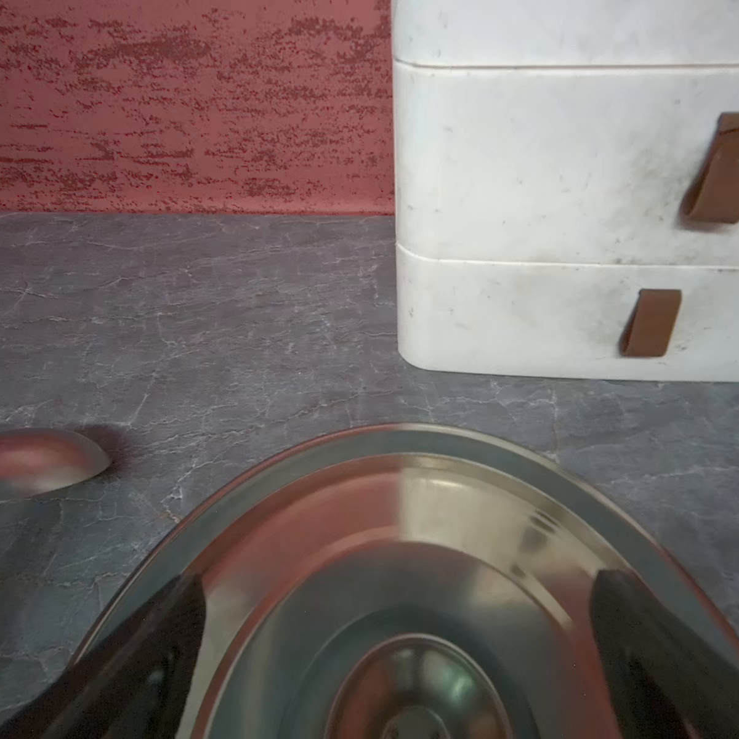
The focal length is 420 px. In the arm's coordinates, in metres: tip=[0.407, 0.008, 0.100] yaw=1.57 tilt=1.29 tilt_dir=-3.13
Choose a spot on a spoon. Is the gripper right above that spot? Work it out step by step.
Spoon: pixel (10, 465)
Spot straight below the gripper: (403, 692)
Error right in the image ~ -0.186 m
Error up in the image ~ 0.077 m
Image right, in the arm's axes = (cos(yaw), sin(yaw)) = (cos(1.57), sin(1.57)) = (0.001, 1.000)
Image up, in the arm's axes = (-sin(yaw), cos(yaw)) = (-1.000, 0.001)
Move = error right * image right + error up * image up = -0.186 * (0.001, 1.000) + 0.077 * (-1.000, 0.001) = (-0.077, -0.186) m
Target = tip + move = (0.407, 0.008) + (-0.077, -0.186) = (0.330, -0.178) m
Distance to move = sqrt((-0.077)**2 + (-0.186)**2) = 0.201 m
Lined up (within 0.02 m)? 0.201 >= 0.02, so no
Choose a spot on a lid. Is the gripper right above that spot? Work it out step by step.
Lid: pixel (445, 32)
Spot straight below the gripper: (403, 692)
Error right in the image ~ 0.022 m
Error up in the image ~ 0.154 m
Image right, in the arm's axes = (cos(yaw), sin(yaw)) = (cos(1.57), sin(1.57)) = (0.001, 1.000)
Image up, in the arm's axes = (-sin(yaw), cos(yaw)) = (-1.000, 0.001)
Move = error right * image right + error up * image up = 0.022 * (0.001, 1.000) + 0.154 * (-1.000, 0.001) = (-0.154, 0.022) m
Target = tip + move = (0.407, 0.008) + (-0.154, 0.022) = (0.253, 0.030) m
Distance to move = sqrt((-0.154)**2 + 0.022**2) = 0.156 m
Lined up (within 0.02 m)? 0.156 >= 0.02, so no
